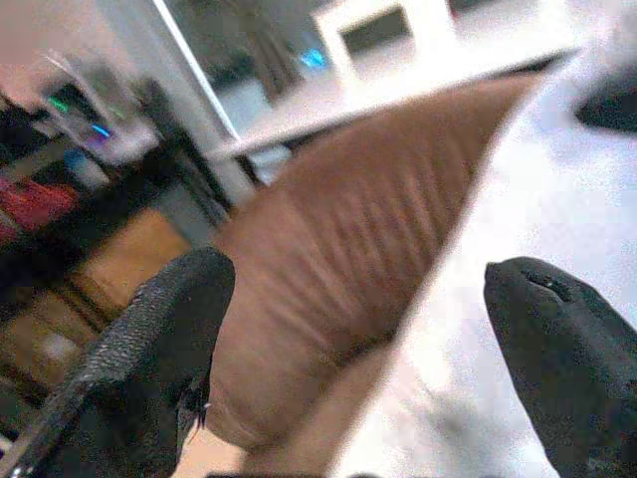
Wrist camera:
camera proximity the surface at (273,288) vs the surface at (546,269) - The surface at (546,269)
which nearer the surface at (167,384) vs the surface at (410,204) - The surface at (167,384)
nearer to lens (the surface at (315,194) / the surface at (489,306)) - The surface at (489,306)
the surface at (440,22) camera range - 1.233 metres
